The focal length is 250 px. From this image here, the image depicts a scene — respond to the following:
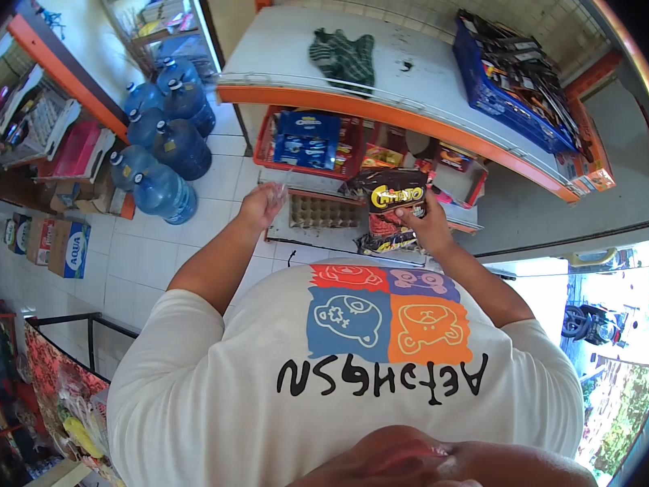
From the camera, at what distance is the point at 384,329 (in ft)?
0.66

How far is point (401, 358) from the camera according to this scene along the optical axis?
0.18 metres

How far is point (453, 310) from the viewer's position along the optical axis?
0.21 m

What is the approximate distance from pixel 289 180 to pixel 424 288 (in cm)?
67.9

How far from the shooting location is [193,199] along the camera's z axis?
1.30 metres

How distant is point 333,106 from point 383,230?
0.795 ft

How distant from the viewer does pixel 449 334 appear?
0.636ft

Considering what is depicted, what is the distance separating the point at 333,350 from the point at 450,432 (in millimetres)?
116

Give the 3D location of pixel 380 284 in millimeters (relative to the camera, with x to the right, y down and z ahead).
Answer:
(58, 42, 251)

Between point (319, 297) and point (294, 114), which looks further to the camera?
point (294, 114)

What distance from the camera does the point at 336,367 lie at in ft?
0.57

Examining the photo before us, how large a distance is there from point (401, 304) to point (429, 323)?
0.108 feet

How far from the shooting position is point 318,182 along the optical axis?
83.7 cm

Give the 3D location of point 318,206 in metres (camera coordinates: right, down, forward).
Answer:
(-0.029, -0.190, 1.263)

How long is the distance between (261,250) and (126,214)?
101.8cm

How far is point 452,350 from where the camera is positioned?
18.2cm

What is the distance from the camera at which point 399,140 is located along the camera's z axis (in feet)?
2.83

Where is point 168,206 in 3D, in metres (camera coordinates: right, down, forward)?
(-0.797, -0.197, 1.086)

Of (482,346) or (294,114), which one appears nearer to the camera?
(482,346)

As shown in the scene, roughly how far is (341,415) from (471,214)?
3.283ft
